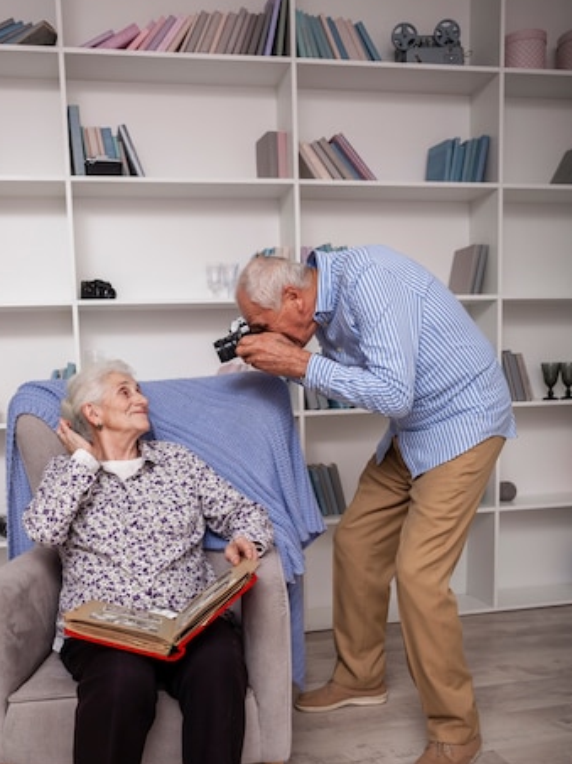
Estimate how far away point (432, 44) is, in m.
2.965
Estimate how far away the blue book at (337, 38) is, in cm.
288.7
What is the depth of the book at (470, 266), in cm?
310.3
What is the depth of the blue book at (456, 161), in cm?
305.1
